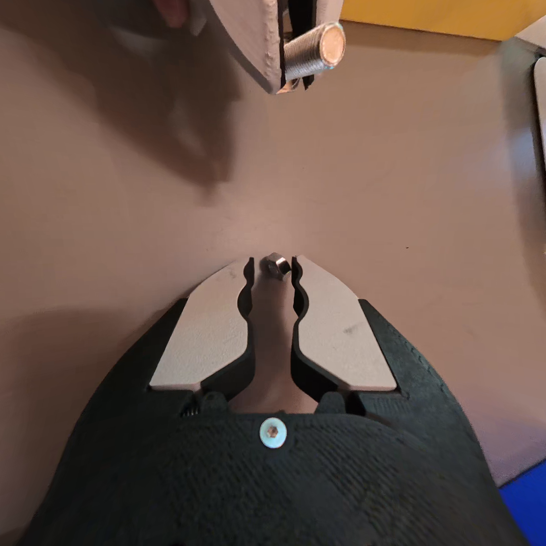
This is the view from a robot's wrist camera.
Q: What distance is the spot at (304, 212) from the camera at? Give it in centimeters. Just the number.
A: 16.4
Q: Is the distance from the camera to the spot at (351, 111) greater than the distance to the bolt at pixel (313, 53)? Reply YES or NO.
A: YES
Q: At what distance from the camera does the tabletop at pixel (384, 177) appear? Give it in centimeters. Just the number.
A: 19.1
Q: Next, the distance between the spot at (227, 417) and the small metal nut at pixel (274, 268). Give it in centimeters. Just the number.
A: 9.4
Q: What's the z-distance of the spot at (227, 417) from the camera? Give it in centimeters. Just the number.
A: 5.2
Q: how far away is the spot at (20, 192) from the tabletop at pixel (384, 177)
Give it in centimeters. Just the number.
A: 23.3
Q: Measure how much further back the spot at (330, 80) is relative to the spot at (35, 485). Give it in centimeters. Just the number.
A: 6.9
